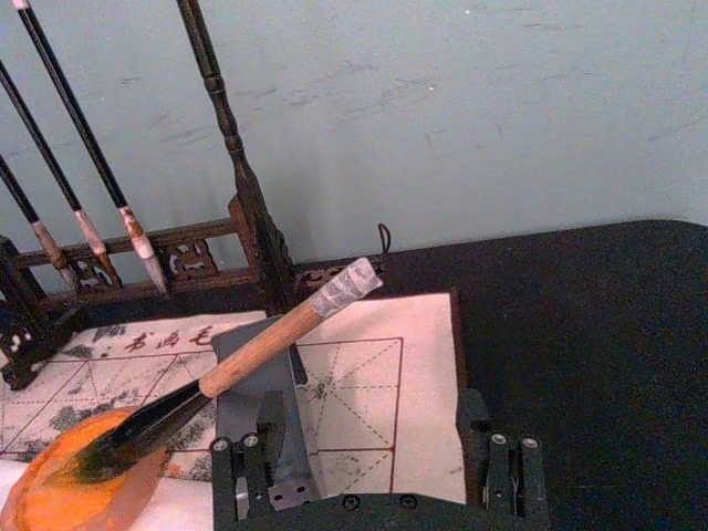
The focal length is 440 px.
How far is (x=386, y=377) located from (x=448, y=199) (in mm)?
204

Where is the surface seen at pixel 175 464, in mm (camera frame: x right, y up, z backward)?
(-115, -129, -281)

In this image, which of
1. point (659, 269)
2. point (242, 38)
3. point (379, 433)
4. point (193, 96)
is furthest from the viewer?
point (193, 96)

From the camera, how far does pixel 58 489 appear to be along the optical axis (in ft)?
0.853

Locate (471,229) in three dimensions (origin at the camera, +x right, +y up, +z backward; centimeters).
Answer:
(12.3, 3.7, -44.5)

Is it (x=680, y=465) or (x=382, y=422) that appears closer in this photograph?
(x=680, y=465)

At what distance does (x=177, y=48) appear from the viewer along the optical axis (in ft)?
1.281

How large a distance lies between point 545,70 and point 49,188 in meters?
0.519

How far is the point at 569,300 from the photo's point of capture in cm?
33.2

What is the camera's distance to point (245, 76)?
39.6 centimetres

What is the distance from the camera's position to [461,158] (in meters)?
0.408

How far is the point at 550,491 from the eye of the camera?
216 mm

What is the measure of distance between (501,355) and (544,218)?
0.618ft

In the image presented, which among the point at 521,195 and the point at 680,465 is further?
the point at 521,195

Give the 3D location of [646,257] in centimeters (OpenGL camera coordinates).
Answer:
(24.3, 0.7, -35.5)

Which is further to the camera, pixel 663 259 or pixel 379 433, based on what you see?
pixel 663 259

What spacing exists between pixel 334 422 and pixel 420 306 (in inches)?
5.00

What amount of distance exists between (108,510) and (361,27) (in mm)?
385

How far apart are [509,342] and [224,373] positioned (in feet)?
0.645

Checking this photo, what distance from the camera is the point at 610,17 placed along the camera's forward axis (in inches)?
13.23

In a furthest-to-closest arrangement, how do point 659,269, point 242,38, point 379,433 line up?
point 242,38 → point 659,269 → point 379,433

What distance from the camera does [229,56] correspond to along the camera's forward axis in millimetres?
389

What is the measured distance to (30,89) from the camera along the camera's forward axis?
0.428m
